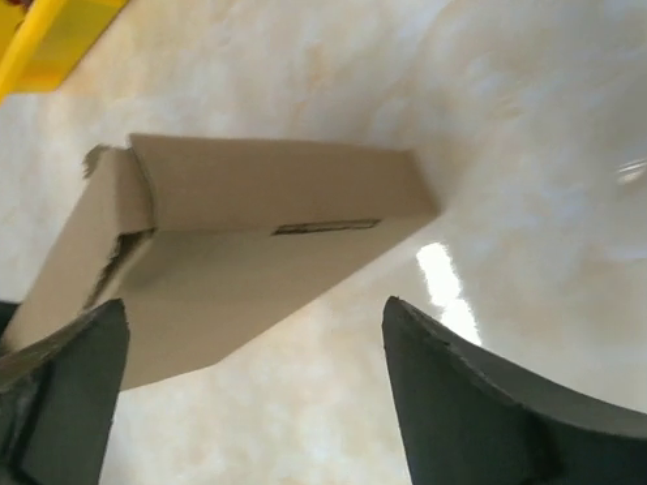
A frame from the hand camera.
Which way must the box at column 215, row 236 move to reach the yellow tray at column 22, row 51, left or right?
left
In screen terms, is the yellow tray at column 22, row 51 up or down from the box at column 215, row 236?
up
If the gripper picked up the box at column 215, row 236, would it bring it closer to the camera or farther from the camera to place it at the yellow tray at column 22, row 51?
farther
